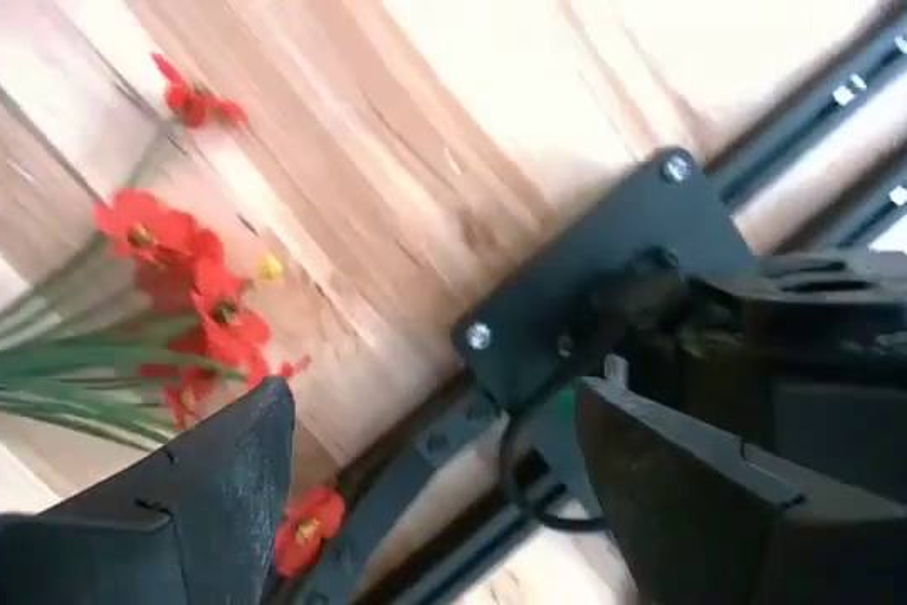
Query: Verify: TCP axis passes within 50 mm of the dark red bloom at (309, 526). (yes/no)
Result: no
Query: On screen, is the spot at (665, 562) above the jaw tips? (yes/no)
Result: no
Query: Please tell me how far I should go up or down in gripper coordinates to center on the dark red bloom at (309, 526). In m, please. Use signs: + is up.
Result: -0.090
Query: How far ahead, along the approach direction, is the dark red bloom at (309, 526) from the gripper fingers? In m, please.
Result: 0.061
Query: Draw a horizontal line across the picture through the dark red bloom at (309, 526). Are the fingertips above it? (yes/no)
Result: yes
